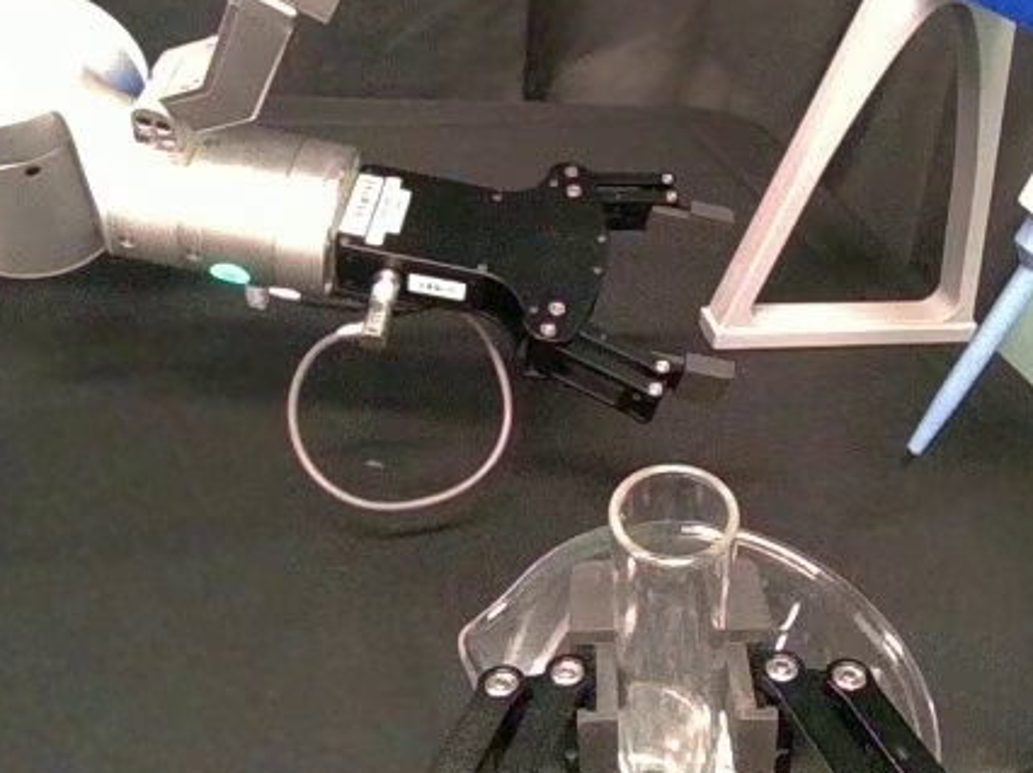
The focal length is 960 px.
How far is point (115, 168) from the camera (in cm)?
32.0
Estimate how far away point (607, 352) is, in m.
0.344
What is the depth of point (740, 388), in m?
0.496
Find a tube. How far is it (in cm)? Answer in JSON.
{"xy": [677, 713], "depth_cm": 14.4}
